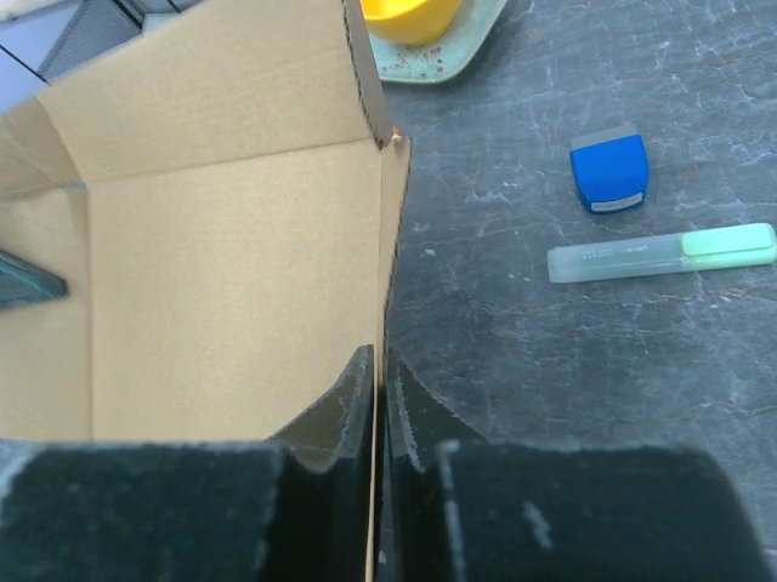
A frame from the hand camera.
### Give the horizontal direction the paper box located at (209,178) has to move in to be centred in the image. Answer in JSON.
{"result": "right"}

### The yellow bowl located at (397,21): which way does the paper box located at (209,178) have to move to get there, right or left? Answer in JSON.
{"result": "right"}

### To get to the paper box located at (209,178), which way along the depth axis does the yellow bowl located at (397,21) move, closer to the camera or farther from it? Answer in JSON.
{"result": "closer"}

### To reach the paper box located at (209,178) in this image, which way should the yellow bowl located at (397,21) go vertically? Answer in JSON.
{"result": "down"}

